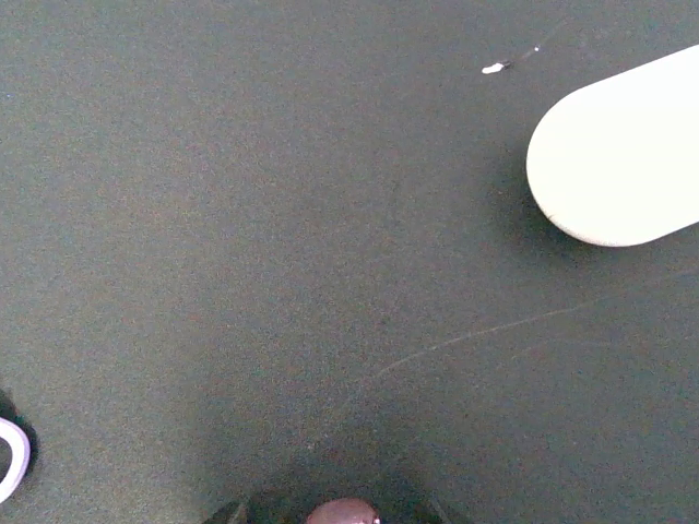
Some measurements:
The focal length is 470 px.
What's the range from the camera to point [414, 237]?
around 124 millimetres

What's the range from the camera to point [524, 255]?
around 125 millimetres

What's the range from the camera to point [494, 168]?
around 129 millimetres

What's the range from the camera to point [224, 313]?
around 118 millimetres

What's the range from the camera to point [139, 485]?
around 110 millimetres

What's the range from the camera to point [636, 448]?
around 117 millimetres

